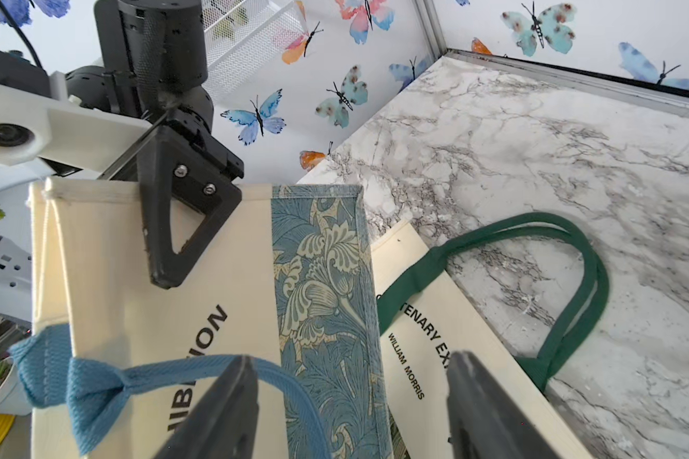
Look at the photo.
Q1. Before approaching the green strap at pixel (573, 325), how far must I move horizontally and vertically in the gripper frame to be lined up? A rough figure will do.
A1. 24cm right, then 20cm down

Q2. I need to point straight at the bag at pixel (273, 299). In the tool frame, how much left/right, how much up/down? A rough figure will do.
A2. 5cm left, then 9cm down

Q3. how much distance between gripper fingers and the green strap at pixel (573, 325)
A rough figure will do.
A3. 38cm

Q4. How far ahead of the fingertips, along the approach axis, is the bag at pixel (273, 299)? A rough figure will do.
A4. 11cm

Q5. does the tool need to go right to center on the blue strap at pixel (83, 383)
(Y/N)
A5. N

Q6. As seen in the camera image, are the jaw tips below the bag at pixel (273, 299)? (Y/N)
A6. Y

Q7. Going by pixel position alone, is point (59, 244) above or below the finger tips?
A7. above

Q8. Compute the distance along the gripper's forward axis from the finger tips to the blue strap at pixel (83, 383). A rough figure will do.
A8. 3cm

